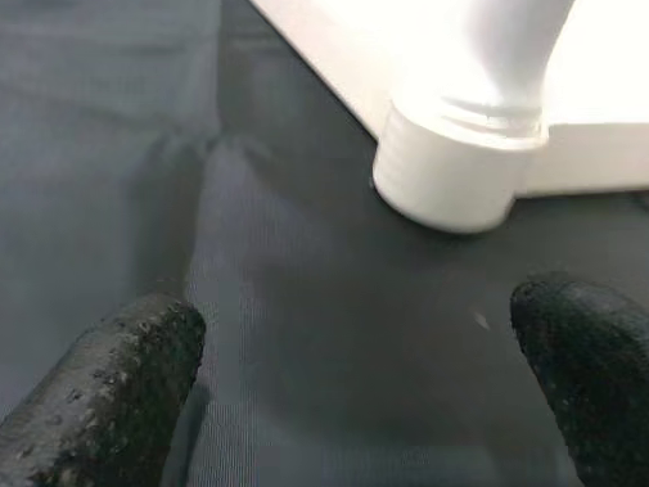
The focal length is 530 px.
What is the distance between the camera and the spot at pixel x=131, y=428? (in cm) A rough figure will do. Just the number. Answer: 7
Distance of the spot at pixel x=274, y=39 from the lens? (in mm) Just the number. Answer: 325
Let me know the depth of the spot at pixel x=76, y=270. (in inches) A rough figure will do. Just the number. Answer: 6
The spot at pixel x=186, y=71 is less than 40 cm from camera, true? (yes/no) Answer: Yes.
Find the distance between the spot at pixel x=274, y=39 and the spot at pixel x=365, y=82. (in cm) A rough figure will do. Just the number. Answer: 11
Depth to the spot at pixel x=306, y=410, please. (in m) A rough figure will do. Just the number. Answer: 0.13
